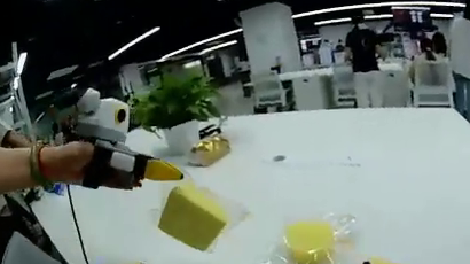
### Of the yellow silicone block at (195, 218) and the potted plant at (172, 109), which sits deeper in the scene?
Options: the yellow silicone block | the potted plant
the potted plant

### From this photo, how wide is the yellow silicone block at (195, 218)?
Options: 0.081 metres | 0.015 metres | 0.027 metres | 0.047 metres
0.081 metres

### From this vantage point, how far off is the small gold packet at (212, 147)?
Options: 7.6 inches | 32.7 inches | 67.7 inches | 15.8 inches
32.7 inches

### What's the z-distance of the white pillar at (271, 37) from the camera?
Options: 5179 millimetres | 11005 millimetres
5179 millimetres

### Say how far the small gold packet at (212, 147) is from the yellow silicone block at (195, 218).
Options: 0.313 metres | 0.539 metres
0.539 metres

